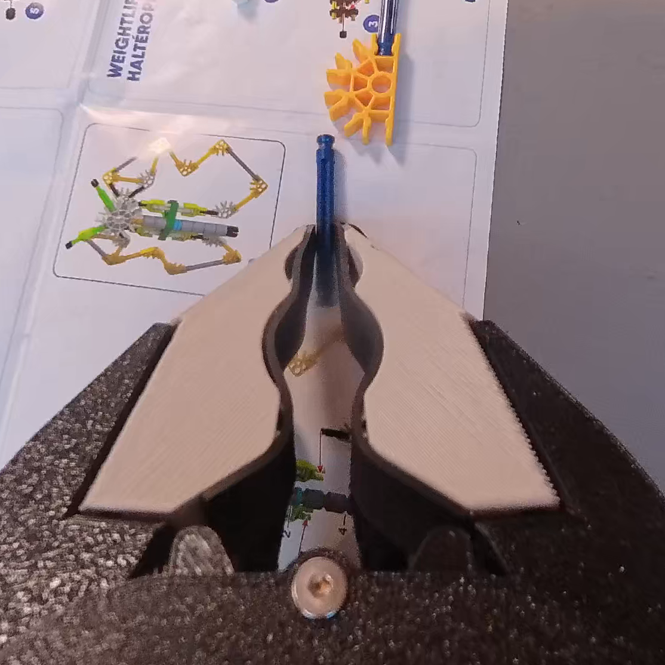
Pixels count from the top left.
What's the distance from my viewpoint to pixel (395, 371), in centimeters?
8.6 cm
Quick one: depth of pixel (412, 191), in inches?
6.0 in
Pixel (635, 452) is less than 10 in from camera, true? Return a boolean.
true
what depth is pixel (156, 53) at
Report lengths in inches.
6.4 in
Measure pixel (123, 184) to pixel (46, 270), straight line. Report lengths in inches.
1.5 in
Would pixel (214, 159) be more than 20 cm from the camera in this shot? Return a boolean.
false
